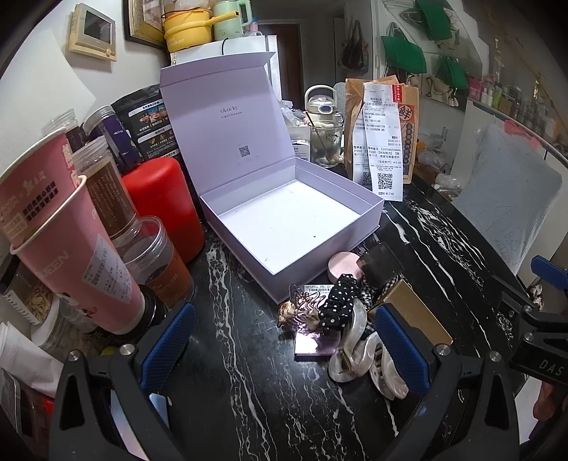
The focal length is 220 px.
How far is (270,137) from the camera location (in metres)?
0.400

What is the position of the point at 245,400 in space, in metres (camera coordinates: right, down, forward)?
(-0.039, 0.167, 0.179)

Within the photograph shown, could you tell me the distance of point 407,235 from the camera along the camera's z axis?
33.2 centimetres

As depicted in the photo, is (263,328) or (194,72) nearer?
(263,328)

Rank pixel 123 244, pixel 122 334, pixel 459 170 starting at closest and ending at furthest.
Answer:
pixel 122 334 → pixel 123 244 → pixel 459 170

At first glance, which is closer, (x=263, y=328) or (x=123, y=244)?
(x=123, y=244)

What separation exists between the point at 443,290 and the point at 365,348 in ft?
0.566

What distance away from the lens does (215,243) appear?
35.2 cm

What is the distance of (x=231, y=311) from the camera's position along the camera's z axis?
260 mm

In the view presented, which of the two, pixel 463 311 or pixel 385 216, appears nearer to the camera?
pixel 463 311

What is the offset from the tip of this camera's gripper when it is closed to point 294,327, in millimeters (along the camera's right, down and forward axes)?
(12, 61, 93)

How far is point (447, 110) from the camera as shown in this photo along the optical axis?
1.417m

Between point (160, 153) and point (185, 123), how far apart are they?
0.217ft

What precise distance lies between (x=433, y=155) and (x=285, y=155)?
1.777m

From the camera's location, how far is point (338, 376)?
182mm

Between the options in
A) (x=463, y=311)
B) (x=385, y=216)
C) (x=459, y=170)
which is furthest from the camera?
(x=459, y=170)

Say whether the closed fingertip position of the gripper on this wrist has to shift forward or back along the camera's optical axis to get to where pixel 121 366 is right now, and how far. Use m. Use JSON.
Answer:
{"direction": "back", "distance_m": 0.079}

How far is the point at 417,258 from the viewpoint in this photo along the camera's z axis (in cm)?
29.6

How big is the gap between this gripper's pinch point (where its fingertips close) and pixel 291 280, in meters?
0.125

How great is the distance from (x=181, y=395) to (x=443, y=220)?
52.2 cm

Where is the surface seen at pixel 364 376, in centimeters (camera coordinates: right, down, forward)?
(8.7, 14.6, 18.7)

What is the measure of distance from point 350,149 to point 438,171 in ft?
5.361

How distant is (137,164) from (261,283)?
25.2cm

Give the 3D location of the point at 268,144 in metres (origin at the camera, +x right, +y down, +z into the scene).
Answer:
(-0.029, -0.188, 0.401)

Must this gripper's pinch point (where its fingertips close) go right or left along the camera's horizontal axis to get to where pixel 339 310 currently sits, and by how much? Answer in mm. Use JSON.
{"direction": "right", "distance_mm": 52}

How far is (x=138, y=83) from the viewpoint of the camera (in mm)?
336

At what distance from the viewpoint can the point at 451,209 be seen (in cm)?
38.3
